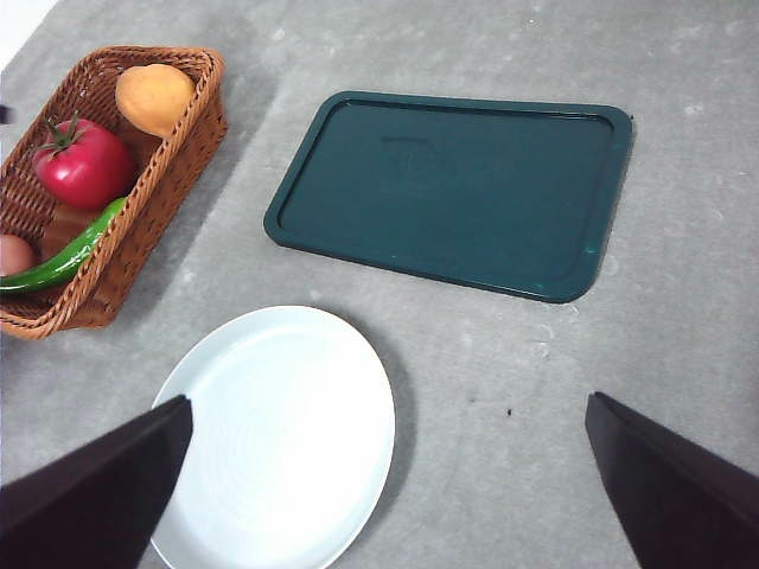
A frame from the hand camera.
Q: Is it the brown wicker basket or the dark green tray that's farther from the camera?
[a] the brown wicker basket [b] the dark green tray
A: a
Q: Checking: how far is the brown wicker basket at pixel 172,162 from the tomato at pixel 85,166?
[a] 3 in [b] 1 in
A: a
Q: Measure longest side of the dark green tray.
[a] 20 in [b] 10 in
A: b
Q: between the white plate and the tomato which is further from camera
[a] the white plate [b] the tomato
A: b
